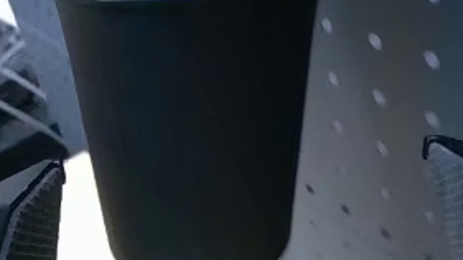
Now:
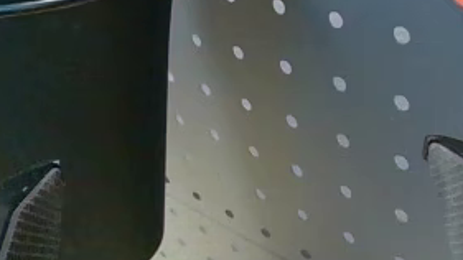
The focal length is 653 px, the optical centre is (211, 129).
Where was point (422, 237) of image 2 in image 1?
out of view
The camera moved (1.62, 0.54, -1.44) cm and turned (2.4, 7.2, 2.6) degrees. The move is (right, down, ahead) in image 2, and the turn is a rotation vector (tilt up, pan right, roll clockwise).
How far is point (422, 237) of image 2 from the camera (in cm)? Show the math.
Same point in image 1: out of view, so can't triangulate
Depth ~ 21.0 cm
